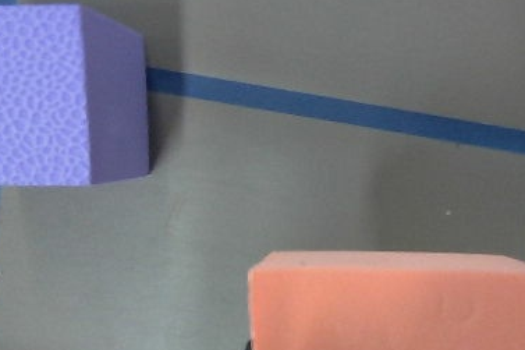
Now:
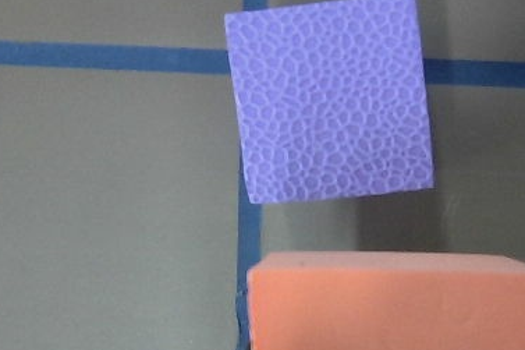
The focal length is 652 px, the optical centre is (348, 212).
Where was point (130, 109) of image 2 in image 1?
out of view
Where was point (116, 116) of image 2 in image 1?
out of view
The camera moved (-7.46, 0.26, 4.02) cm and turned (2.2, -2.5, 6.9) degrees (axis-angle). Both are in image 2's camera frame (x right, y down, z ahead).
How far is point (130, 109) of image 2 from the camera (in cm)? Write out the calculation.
In image 1: out of view, so can't triangulate
Depth by eye ≈ 23.9 cm
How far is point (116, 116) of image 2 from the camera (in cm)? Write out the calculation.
In image 1: out of view, so can't triangulate
Depth by eye ≈ 24.0 cm
